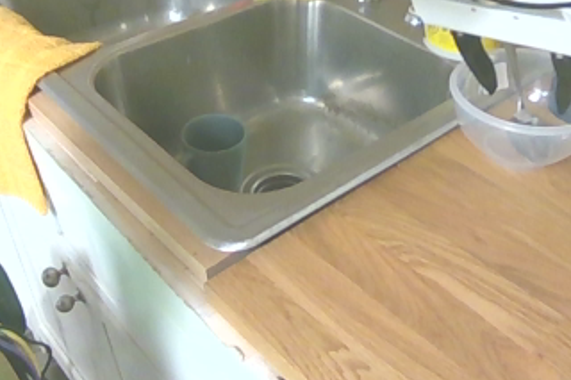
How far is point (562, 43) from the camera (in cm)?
60.3
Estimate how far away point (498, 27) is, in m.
0.642
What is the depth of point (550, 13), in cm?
58.9
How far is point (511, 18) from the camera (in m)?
0.622
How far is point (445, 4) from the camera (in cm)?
66.8
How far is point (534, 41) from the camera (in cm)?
62.5
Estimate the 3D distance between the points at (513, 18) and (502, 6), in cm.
1.5
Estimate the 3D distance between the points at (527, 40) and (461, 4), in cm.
7.0
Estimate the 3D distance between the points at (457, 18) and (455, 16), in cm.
0.2
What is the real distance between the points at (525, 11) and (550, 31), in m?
0.027
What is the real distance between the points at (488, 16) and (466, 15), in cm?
2.5
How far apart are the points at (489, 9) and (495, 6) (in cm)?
0.7
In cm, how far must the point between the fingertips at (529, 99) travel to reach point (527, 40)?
11.1
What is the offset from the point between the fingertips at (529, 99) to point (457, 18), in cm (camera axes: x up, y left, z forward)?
7.4, 8.4, -5.3
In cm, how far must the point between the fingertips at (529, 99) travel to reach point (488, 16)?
12.6
